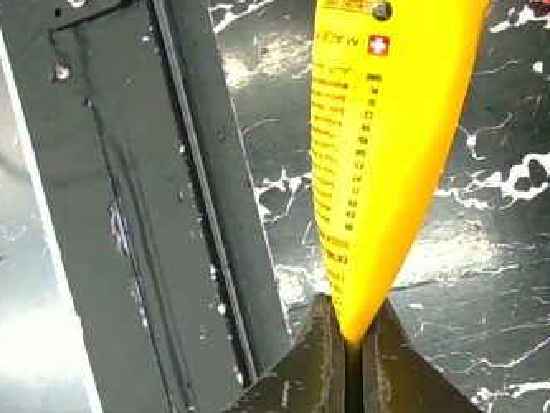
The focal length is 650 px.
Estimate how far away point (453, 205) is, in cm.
40.2
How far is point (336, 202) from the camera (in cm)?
11.2
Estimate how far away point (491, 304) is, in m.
0.40
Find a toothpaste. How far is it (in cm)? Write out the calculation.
Pixel: (400, 70)
Edges: (312, 63), (467, 87)
Span in the image = √((467 - 312)² + (87 - 63)²) = 157 px
Actual span ≈ 2.8 cm
Depth = focal length × actual span / span in the image = 650 × 2.8 / 157 = 11.6 cm
